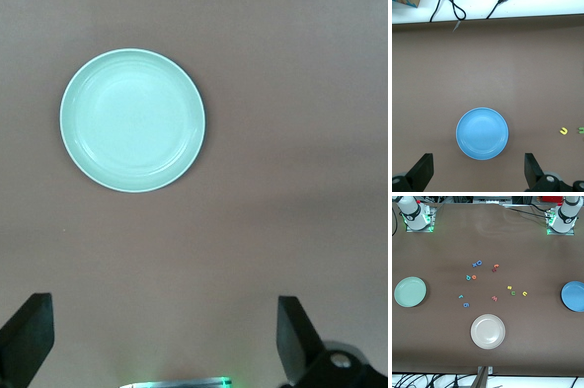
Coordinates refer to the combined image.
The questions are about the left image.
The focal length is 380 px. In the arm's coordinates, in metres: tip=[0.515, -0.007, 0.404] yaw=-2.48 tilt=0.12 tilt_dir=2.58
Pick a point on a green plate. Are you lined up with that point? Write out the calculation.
Green plate: at (133, 120)
Spot straight below the gripper: (172, 145)
Error right in the image ≈ -0.054 m
Error up in the image ≈ 0.037 m
Image right, in the arm's axes = (cos(yaw), sin(yaw)) = (cos(-2.48), sin(-2.48)) = (-0.789, -0.614)
Image up, in the arm's axes = (-sin(yaw), cos(yaw)) = (0.614, -0.789)
Move = error right * image right + error up * image up = -0.054 * (-0.789, -0.614) + 0.037 * (0.614, -0.789) = (0.065, 0.004) m
Goal = tip + move = (0.515, -0.007) + (0.065, 0.004) = (0.580, -0.003) m
Distance to move = sqrt(0.065^2 + 0.004^2) = 0.065 m
Lined up (within 0.02 m)? 0.065 >= 0.02, so no
